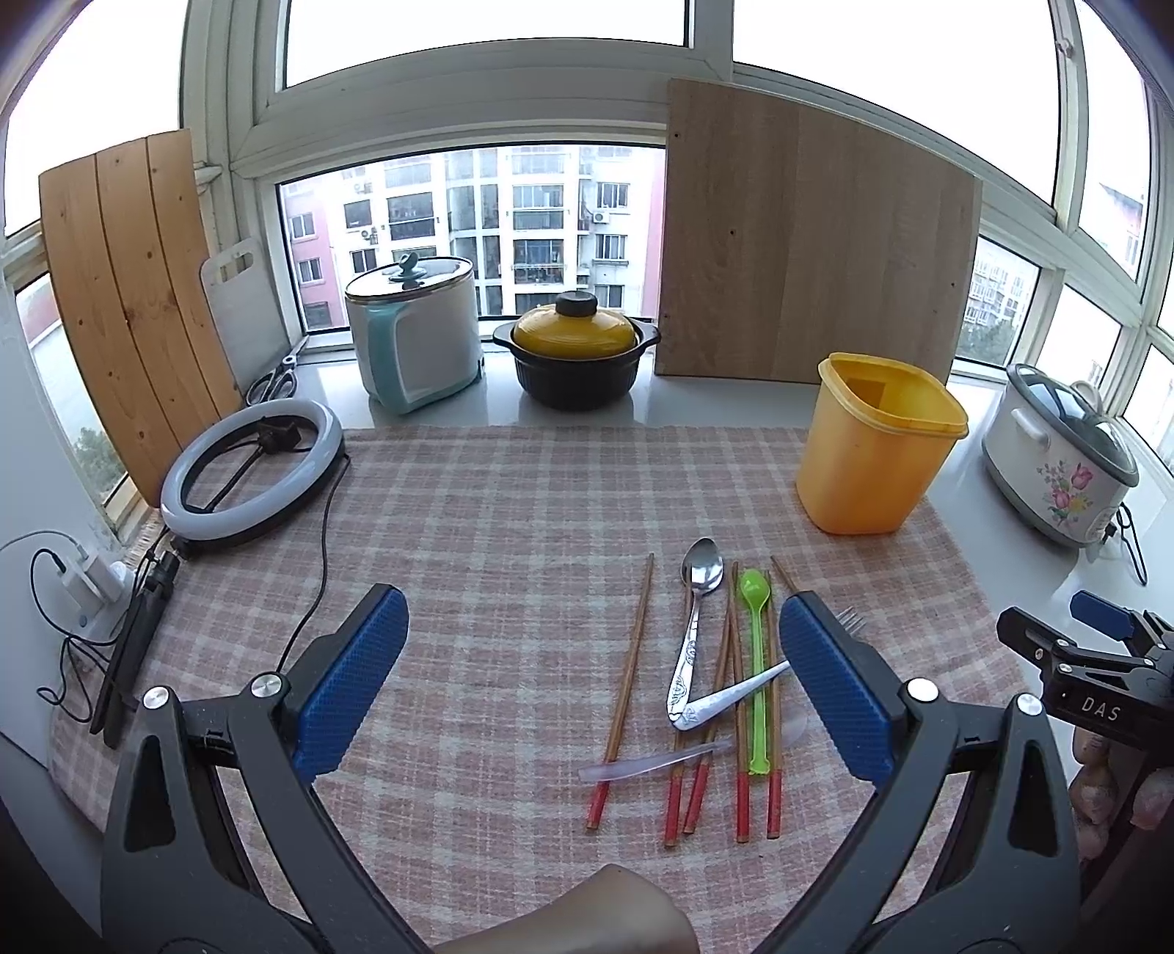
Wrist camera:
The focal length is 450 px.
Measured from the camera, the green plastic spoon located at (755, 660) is 29 centimetres away.
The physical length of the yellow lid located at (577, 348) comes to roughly 14 centimetres.
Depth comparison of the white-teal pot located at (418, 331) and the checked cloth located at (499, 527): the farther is the white-teal pot.
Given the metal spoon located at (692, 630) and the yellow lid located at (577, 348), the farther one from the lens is the yellow lid.
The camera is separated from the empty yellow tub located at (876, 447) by 31 centimetres.
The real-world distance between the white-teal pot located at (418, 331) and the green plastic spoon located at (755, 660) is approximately 46 centimetres.
